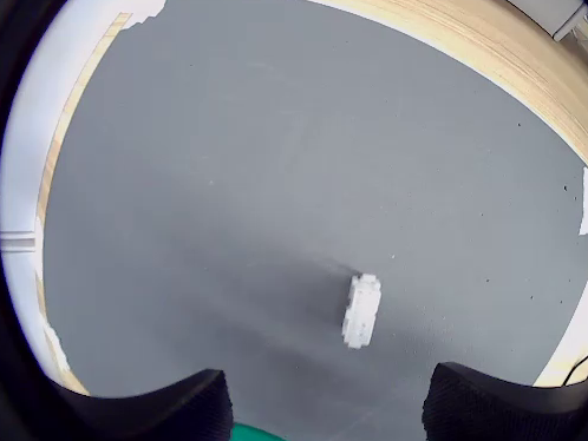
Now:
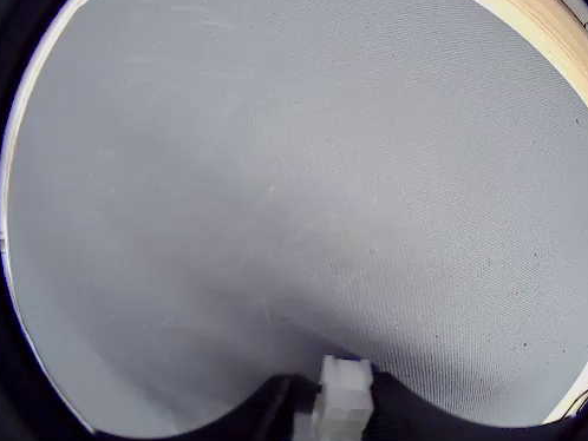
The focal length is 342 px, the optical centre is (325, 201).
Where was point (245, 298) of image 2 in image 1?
[305, 241]
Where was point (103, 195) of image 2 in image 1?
[202, 185]
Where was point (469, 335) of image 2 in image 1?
[442, 265]
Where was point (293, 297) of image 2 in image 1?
[334, 238]
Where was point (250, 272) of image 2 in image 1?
[309, 225]
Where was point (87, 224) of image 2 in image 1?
[185, 206]
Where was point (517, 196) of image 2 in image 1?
[465, 178]
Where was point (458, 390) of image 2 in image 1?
[443, 310]
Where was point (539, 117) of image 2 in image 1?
[483, 127]
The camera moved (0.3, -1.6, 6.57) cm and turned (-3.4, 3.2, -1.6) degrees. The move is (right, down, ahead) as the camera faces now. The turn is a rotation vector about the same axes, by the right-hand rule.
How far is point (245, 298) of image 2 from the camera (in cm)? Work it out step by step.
In image 1: (305, 241)
Lens distortion: too large to triangulate
Estimated depth: about 7.8 cm
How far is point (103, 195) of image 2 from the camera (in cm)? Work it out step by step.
In image 1: (202, 185)
Lens distortion: too large to triangulate
Estimated depth: about 7.9 cm
